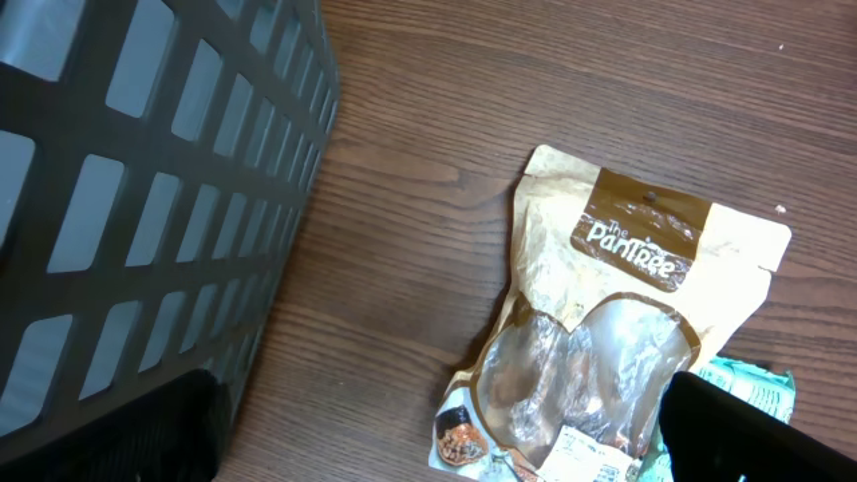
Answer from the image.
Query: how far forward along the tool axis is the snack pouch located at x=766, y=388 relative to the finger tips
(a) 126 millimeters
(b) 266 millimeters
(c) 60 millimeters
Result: (a)
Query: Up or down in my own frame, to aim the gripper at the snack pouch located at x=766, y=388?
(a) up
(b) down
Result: (b)
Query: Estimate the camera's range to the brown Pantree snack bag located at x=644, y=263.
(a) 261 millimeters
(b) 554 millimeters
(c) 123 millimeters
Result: (a)
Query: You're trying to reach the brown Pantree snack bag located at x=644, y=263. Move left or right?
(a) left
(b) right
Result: (b)
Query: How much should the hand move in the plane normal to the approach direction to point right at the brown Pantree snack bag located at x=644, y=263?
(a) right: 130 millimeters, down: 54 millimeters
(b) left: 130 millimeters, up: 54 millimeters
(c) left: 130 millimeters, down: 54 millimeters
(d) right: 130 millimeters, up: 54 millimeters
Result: (a)
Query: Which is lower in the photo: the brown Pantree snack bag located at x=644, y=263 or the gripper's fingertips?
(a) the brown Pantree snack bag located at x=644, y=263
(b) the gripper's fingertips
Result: (b)
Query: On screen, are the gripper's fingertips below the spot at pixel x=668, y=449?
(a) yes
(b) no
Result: (b)
